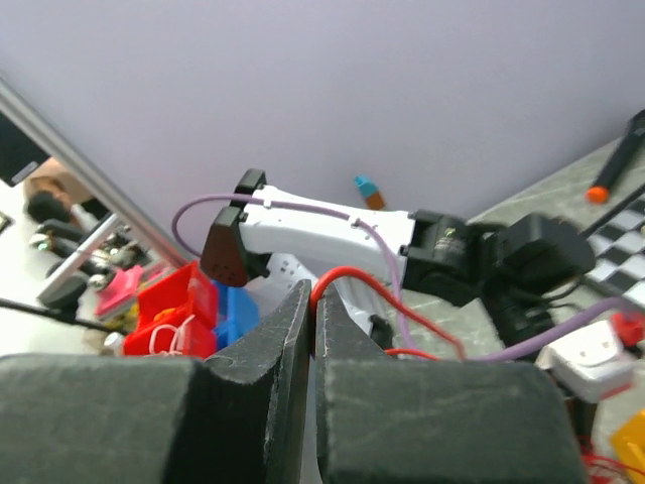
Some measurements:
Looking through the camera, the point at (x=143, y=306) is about 744 millimeters away.
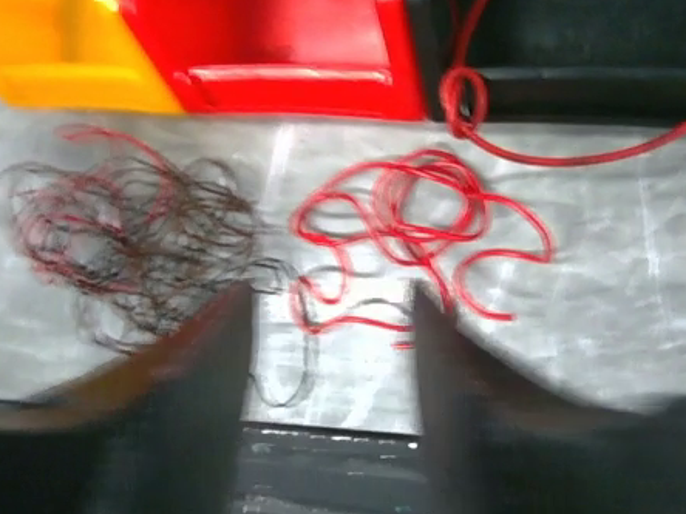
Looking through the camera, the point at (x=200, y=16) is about 274 millimeters away.
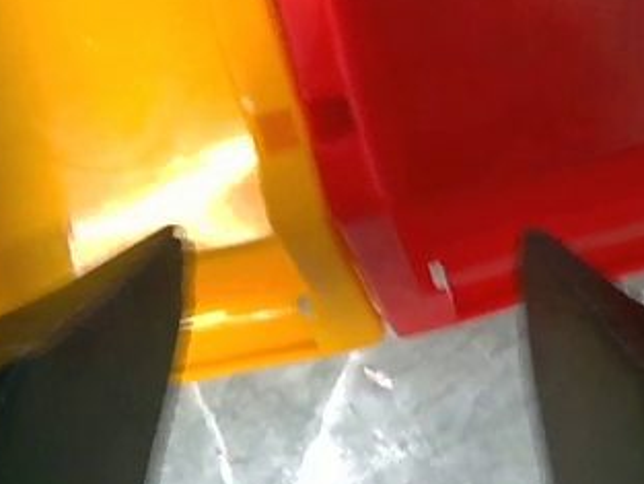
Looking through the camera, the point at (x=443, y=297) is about 171 millimeters away.
